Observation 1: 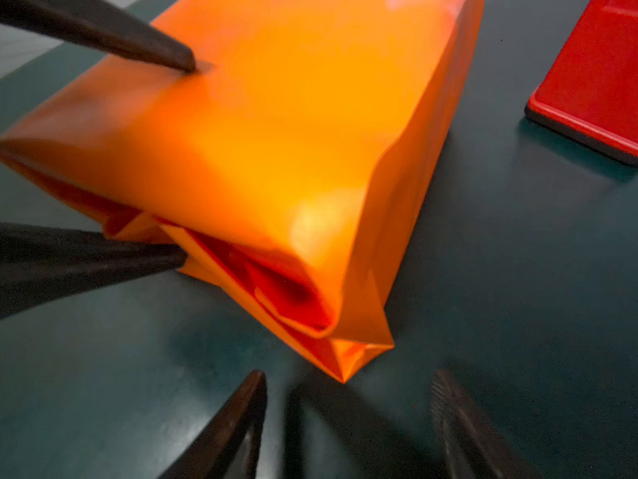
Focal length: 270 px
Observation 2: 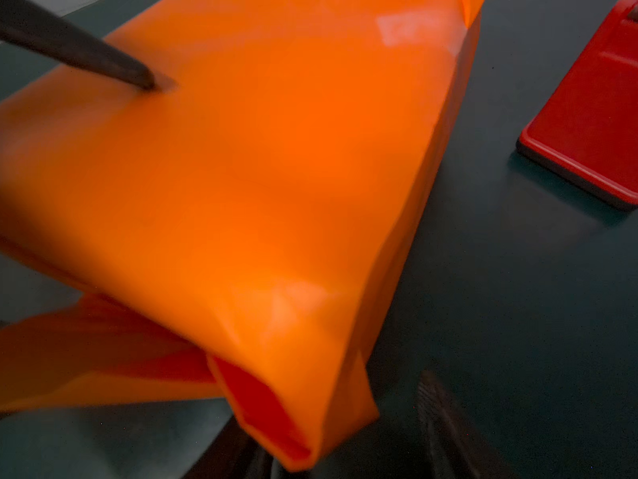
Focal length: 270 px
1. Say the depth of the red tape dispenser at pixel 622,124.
Approximately 0.099 m
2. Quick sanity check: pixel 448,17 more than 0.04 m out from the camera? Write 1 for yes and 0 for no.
1
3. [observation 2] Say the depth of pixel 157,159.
Approximately 0.070 m
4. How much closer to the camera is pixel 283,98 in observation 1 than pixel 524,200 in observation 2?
0.053 m
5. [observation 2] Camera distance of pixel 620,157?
Approximately 0.105 m
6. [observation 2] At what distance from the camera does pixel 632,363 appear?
Approximately 0.088 m
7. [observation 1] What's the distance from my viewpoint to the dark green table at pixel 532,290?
Approximately 0.103 m
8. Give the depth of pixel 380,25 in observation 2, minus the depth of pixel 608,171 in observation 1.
-0.034 m
